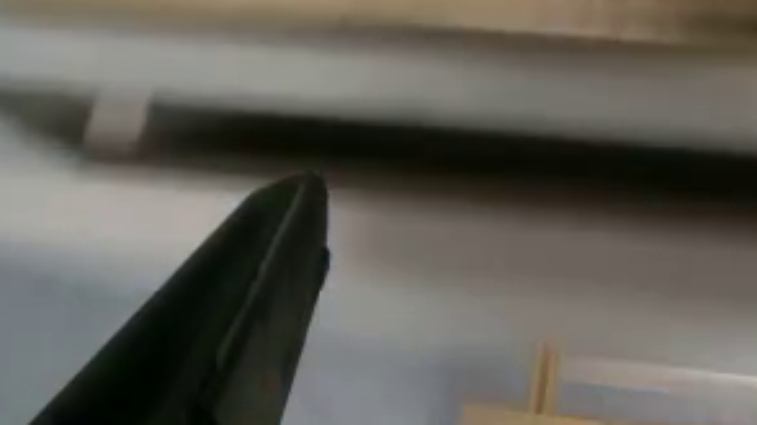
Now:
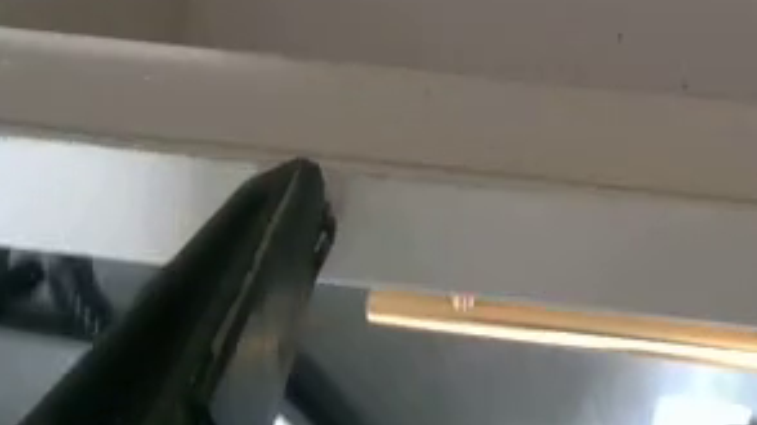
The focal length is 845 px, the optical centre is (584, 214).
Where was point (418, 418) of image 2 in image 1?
out of view
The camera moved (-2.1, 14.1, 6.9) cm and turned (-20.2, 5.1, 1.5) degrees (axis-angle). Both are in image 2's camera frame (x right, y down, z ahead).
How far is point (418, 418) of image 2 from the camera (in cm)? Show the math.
Same point in image 1: out of view, so can't triangulate
Estimated depth ≈ 67.5 cm
